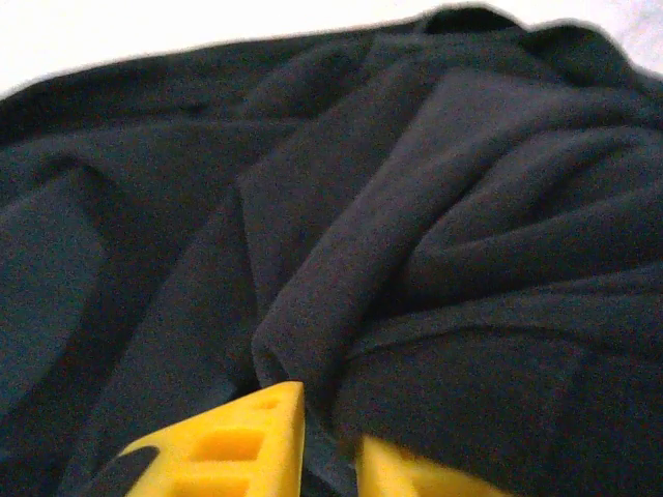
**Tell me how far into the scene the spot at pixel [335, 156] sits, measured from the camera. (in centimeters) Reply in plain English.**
The range from the camera to the spot at pixel [335, 156] is 17.6 centimeters.

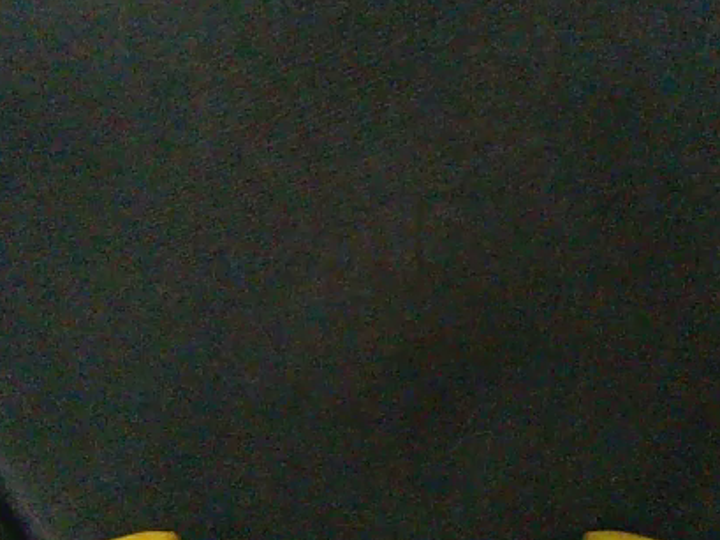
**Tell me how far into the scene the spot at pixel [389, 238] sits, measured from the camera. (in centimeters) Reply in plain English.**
The range from the camera to the spot at pixel [389, 238] is 10.6 centimeters.

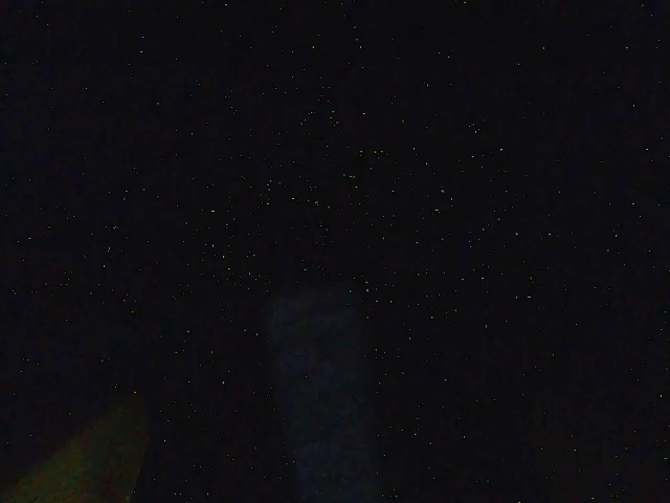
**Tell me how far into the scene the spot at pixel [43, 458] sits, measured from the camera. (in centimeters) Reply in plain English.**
The range from the camera to the spot at pixel [43, 458] is 6.4 centimeters.

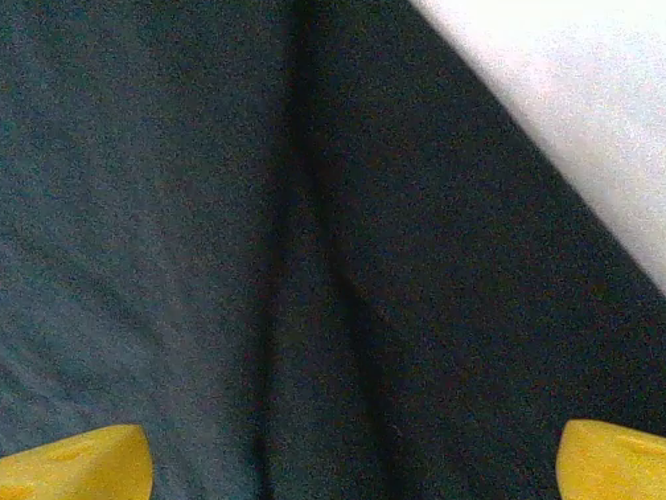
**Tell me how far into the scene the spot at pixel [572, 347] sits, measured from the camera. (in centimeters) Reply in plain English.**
The range from the camera to the spot at pixel [572, 347] is 10.1 centimeters.

